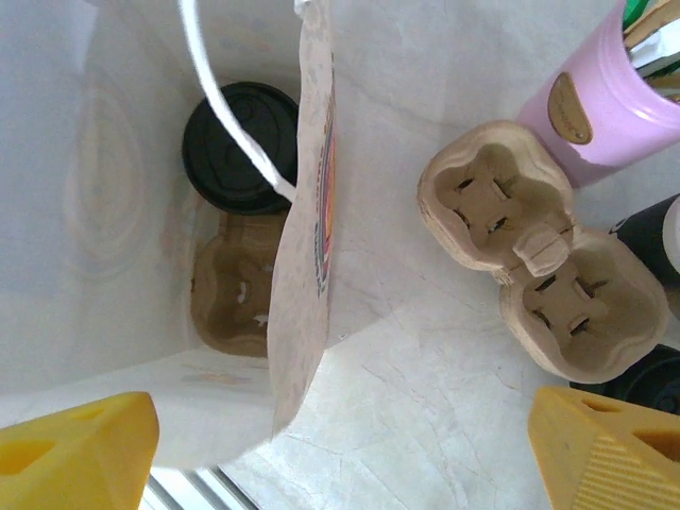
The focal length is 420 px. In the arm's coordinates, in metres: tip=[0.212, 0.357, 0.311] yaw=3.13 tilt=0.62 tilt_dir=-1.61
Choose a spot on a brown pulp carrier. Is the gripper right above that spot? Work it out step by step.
Brown pulp carrier: at (236, 292)
Spot straight below the gripper: (335, 345)
Error right in the image ≈ -0.089 m
Error up in the image ≈ 0.049 m
Image right, in the arm's axes = (cos(yaw), sin(yaw)) = (cos(3.13), sin(3.13)) = (-1.000, 0.012)
Image up, in the arm's axes = (-sin(yaw), cos(yaw)) = (-0.012, -1.000)
Move = error right · image right + error up · image up = -0.089 · (-1.000, 0.012) + 0.049 · (-0.012, -1.000) = (0.088, -0.050) m
Target = tip + move = (0.212, 0.357) + (0.088, -0.050) = (0.300, 0.307) m
Distance to move = √(0.088² + (-0.050)²) = 0.101 m
Lined up (within 0.02 m)? 0.101 ≥ 0.02, so no
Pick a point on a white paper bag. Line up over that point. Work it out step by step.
White paper bag: at (303, 213)
Spot straight below the gripper: (335, 345)
Error right in the image ≈ -0.011 m
Error up in the image ≈ 0.056 m
Image right, in the arm's axes = (cos(yaw), sin(yaw)) = (cos(3.13), sin(3.13)) = (-1.000, 0.012)
Image up, in the arm's axes = (-sin(yaw), cos(yaw)) = (-0.012, -1.000)
Move = error right · image right + error up · image up = -0.011 · (-1.000, 0.012) + 0.056 · (-0.012, -1.000) = (0.010, -0.056) m
Target = tip + move = (0.212, 0.357) + (0.010, -0.056) = (0.222, 0.301) m
Distance to move = √(0.010² + (-0.056)²) = 0.057 m
Lined up already (within 0.02 m)? 0.057 ≥ 0.02, so no
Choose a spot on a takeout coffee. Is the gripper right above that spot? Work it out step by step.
Takeout coffee: at (221, 170)
Spot straight below the gripper: (335, 345)
Error right in the image ≈ -0.072 m
Error up in the image ≈ 0.117 m
Image right, in the arm's axes = (cos(yaw), sin(yaw)) = (cos(3.13), sin(3.13)) = (-1.000, 0.012)
Image up, in the arm's axes = (-sin(yaw), cos(yaw)) = (-0.012, -1.000)
Move = error right · image right + error up · image up = -0.072 · (-1.000, 0.012) + 0.117 · (-0.012, -1.000) = (0.071, -0.118) m
Target = tip + move = (0.212, 0.357) + (0.071, -0.118) = (0.283, 0.239) m
Distance to move = √(0.071² + (-0.118)²) = 0.138 m
Lined up (within 0.02 m)? 0.138 ≥ 0.02, so no
